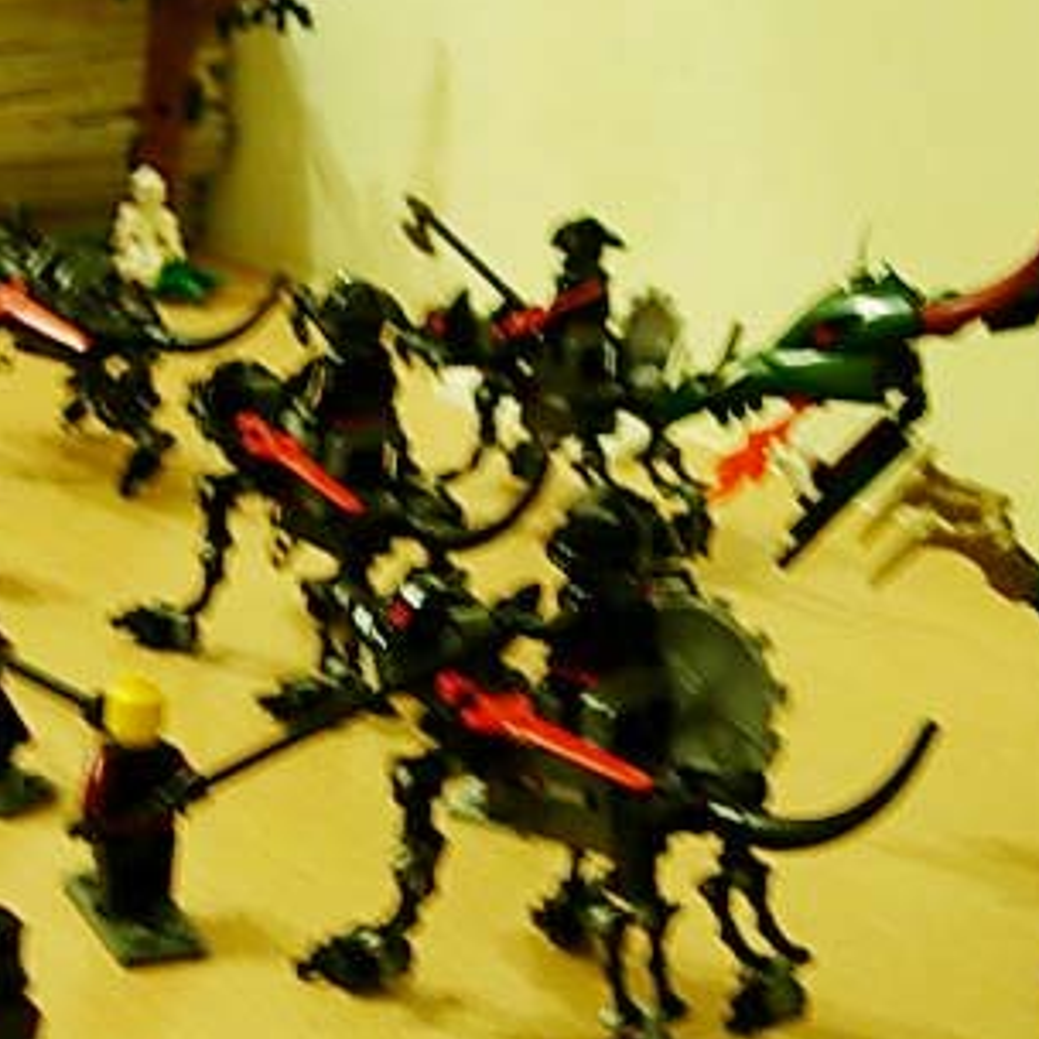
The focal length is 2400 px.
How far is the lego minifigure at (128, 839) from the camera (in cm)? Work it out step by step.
Opposite edges: (122, 679), (137, 967)
Physical size ≈ 5.1 cm
Size in pixels = √((137 - 122)² + (967 - 679)²) = 288 px
Depth = focal length · physical size / size in pixels = 2400 · 5.1 / 288 = 42.5 cm
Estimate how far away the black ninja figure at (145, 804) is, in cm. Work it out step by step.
Opposite edges: (121, 680), (139, 968)
Physical size ≈ 5.1 cm
Size in pixels = √((139 - 121)² + (968 - 680)²) = 289 px
Depth = focal length · physical size / size in pixels = 2400 · 5.1 / 289 = 42.4 cm
